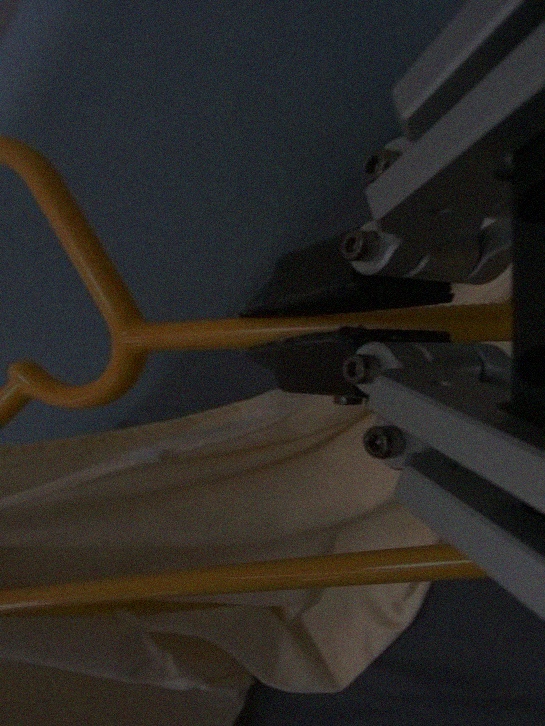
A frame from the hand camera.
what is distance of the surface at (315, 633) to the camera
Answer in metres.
0.333 metres.
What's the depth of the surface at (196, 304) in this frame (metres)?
0.679 metres.
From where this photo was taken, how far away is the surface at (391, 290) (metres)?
0.094 metres.
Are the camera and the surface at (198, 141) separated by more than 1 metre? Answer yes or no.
No.
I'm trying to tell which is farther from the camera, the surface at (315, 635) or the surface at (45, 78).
The surface at (45, 78).
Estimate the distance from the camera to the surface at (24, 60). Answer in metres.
0.452 metres.
